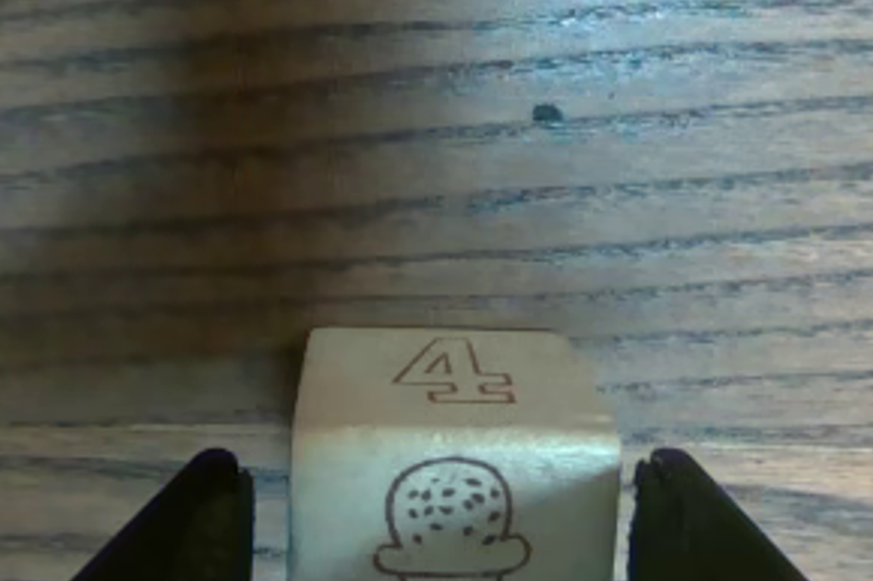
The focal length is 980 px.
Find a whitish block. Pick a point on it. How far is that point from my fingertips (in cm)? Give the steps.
Where the fingertips would meet: pixel (418, 504), depth ≈ 9.5 cm
Whitish block: pixel (456, 444), depth ≈ 8.8 cm
Forward = object depth - fingertip depth = 8.8 - 9.5 = -0.7 cm
Right of the fingertips ≈ 0.3 cm
Down from the fingertips ≈ -0.8 cm
Total distance = √(forward² + right² + down²) = √((-0.7)² + 0.3² + (-0.8)²) = 1.1 cm
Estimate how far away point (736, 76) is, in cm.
11.4
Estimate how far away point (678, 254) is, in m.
0.117
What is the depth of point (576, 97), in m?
0.113
